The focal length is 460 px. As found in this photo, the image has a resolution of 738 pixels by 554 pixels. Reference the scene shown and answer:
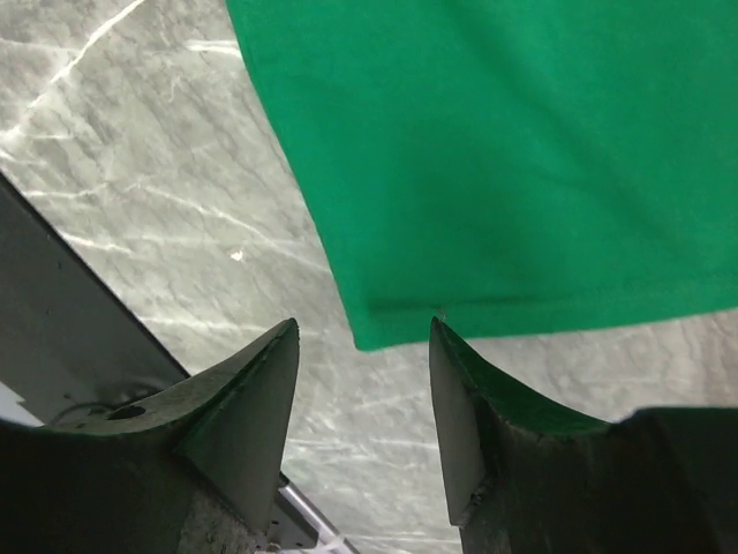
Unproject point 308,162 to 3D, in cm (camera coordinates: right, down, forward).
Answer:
(-2.6, -4.1, 16.6)

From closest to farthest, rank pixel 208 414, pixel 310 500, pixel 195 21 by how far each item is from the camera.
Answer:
pixel 208 414 < pixel 195 21 < pixel 310 500

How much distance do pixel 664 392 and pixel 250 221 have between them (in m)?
0.22

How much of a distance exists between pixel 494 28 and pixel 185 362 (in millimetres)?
218

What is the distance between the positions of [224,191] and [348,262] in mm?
57

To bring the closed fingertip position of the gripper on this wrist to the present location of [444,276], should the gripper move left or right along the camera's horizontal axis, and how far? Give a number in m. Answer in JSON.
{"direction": "right", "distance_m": 0.033}

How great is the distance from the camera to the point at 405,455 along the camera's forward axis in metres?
0.28

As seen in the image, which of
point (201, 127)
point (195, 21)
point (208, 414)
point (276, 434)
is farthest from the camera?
point (201, 127)

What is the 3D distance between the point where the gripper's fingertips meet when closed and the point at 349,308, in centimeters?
6.0

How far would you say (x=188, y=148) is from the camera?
168 mm

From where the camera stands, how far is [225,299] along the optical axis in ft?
0.70

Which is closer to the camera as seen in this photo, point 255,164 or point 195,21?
point 195,21

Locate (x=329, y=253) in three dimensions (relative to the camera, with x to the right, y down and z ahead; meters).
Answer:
(-0.021, -0.009, 0.191)

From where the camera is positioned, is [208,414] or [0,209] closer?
[208,414]

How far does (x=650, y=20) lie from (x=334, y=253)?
0.431ft

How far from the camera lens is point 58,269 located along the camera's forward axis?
0.692ft

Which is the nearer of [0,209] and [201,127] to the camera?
[201,127]

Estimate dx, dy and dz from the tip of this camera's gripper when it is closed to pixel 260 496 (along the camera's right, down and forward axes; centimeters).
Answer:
(-2.2, 3.3, -4.5)

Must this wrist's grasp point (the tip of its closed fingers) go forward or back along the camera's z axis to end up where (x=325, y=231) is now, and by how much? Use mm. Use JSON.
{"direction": "forward", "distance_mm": 35}

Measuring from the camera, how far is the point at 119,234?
0.20m

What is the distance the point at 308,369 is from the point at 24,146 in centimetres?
15.7

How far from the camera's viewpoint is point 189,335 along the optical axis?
23.3 cm

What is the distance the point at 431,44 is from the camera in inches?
5.36

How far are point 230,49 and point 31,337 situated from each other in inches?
7.94

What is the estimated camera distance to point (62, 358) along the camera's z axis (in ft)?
0.83

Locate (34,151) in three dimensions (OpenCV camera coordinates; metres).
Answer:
(-0.134, -0.048, 0.175)

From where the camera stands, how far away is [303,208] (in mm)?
179
